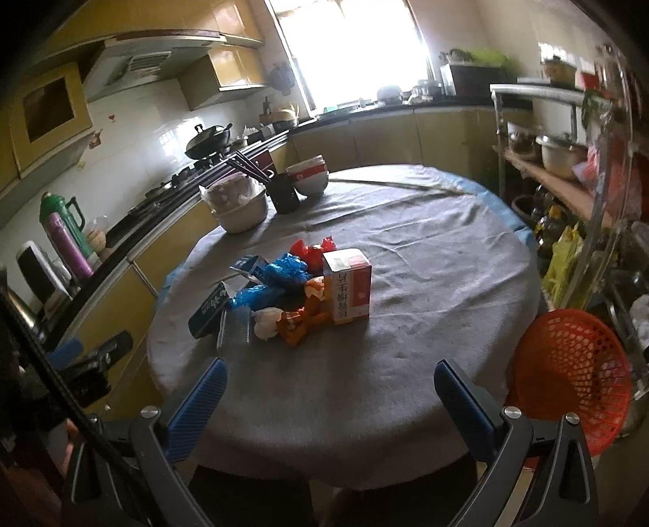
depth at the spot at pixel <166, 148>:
1155 mm
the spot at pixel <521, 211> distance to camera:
836 mm
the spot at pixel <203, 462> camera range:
262 mm
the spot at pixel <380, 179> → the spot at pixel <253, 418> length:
686 mm
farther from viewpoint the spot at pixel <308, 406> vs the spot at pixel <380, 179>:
the spot at pixel <380, 179>
